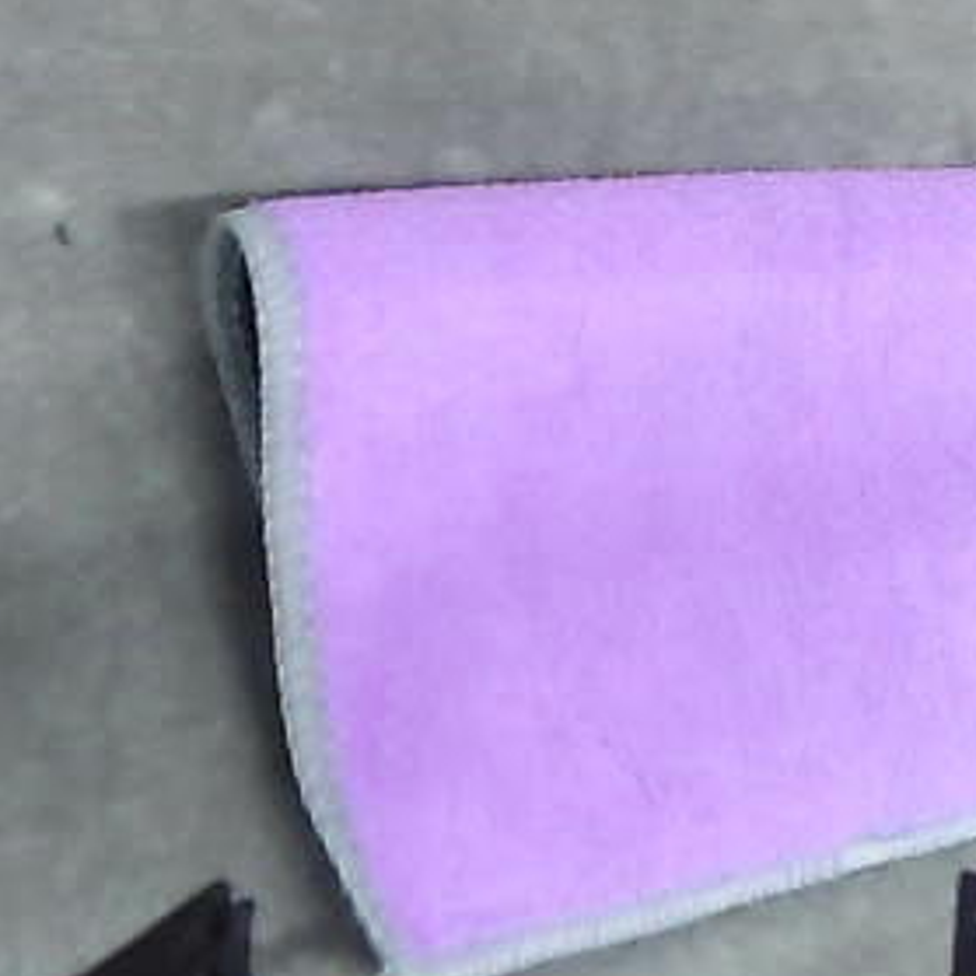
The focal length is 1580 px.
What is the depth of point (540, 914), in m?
0.26
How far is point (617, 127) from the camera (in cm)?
30.4
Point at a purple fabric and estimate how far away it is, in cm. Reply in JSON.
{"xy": [767, 526], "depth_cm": 29.2}
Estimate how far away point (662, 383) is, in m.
0.28
